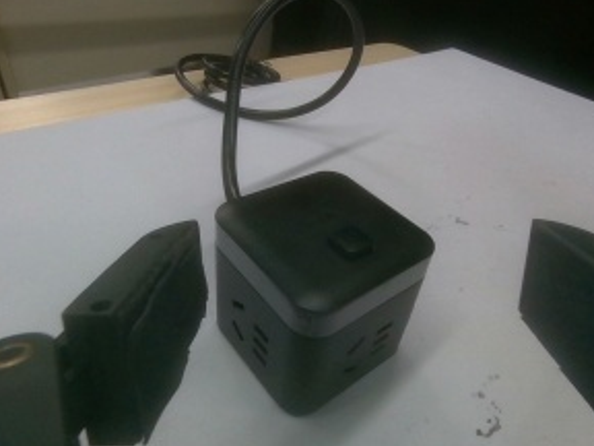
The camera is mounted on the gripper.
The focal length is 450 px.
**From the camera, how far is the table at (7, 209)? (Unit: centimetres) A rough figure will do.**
Estimated at 24 cm.

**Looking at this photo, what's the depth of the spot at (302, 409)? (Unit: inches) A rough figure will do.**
Estimated at 6 in.

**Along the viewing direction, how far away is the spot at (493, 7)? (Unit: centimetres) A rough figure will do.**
It's roughly 70 cm from the lens.

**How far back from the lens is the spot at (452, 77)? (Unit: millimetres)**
469 mm or so.

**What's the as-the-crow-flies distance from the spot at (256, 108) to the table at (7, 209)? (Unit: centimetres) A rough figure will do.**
It's about 19 cm.

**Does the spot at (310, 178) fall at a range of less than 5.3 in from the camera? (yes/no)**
no

